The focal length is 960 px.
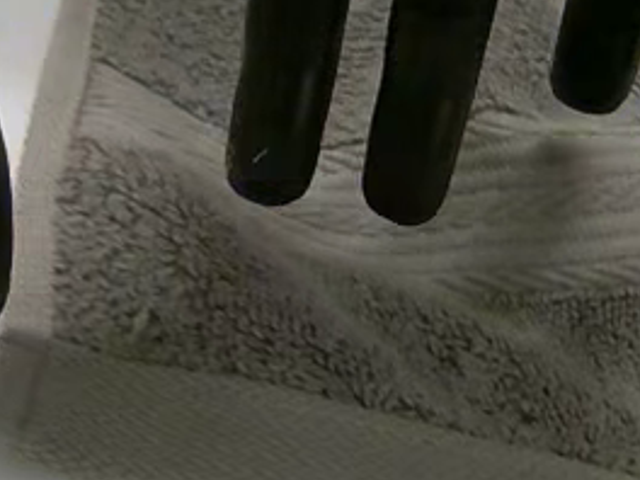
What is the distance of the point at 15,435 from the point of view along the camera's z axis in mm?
127

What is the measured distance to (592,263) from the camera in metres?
0.18

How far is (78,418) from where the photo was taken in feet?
0.43

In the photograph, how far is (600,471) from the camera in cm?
15.2
